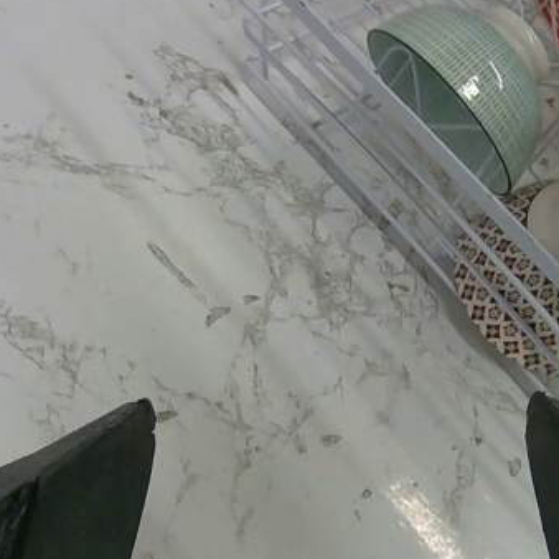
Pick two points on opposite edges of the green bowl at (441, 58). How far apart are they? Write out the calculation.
Physical size ≈ 9.3 cm
Edges: (401, 15), (533, 151)
Size in pixels = sqrt((533 - 401)^2 + (151 - 15)^2) = 190 px
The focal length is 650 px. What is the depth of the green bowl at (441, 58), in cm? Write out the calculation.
Depth = focal length * physical size / size in pixels = 650 * 9.3 / 190 = 31.8 cm
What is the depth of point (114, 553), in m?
0.123
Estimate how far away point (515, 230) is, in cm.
27.5
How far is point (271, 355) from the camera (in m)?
0.352
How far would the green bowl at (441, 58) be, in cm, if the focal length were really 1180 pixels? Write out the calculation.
Depth = focal length * physical size / size in pixels = 1180 * 9.3 / 190 = 57.8 cm
